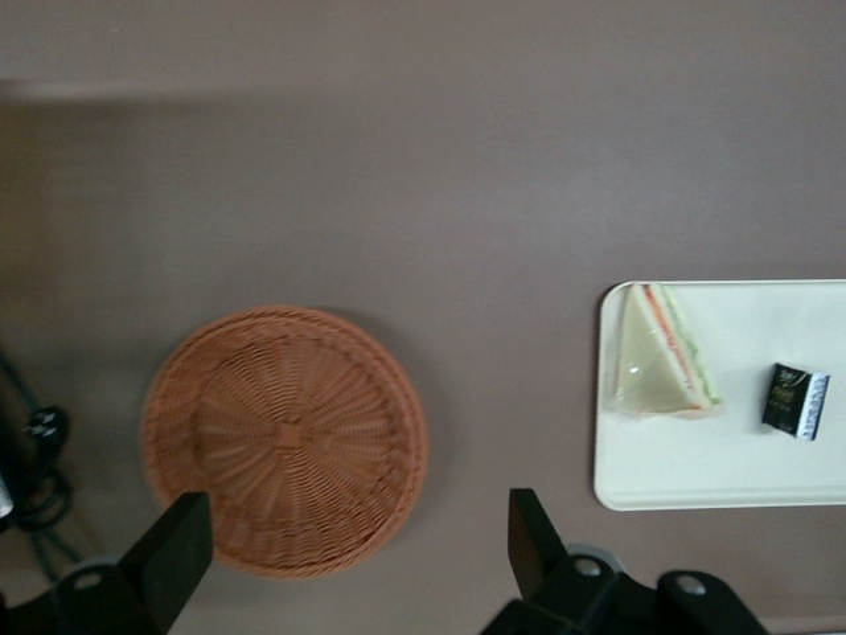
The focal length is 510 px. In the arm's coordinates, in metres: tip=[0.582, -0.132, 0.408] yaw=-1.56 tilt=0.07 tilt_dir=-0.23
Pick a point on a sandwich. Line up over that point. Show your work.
Sandwich: at (662, 373)
Spot straight below the gripper: (407, 336)
Gap right in the image ≈ 0.266 m
Gap up in the image ≈ -0.037 m
Image right, in the arm's axes = (cos(yaw), sin(yaw)) = (cos(-1.56), sin(-1.56)) = (0.011, -1.000)
Image up, in the arm's axes = (-sin(yaw), cos(yaw)) = (1.000, 0.011)
Move = gap right × image right + gap up × image up = 0.266 × (0.011, -1.000) + (-0.037) × (1.000, 0.011) = (-0.034, -0.266) m
New position = tip + move = (0.582, -0.132) + (-0.034, -0.266) = (0.548, -0.398) m
Distance to move = √((-0.034)² + (-0.266)²) = 0.268 m
Lined up already (within 0.02 m)? 0.268 ≥ 0.02, so no
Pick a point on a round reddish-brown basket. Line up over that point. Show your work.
Round reddish-brown basket: at (280, 413)
Spot straight below the gripper: (407, 336)
Gap right in the image ≈ -0.140 m
Gap up in the image ≈ -0.083 m
Image right, in the arm's axes = (cos(yaw), sin(yaw)) = (cos(-1.56), sin(-1.56)) = (0.011, -1.000)
Image up, in the arm's axes = (-sin(yaw), cos(yaw)) = (1.000, 0.011)
Move = gap right × image right + gap up × image up = -0.140 × (0.011, -1.000) + (-0.083) × (1.000, 0.011) = (-0.085, 0.139) m
New position = tip + move = (0.582, -0.132) + (-0.085, 0.139) = (0.497, 0.007) m
Distance to move = √((-0.085)² + 0.139²) = 0.163 m
Lined up already (within 0.02 m)? 0.163 ≥ 0.02, so no
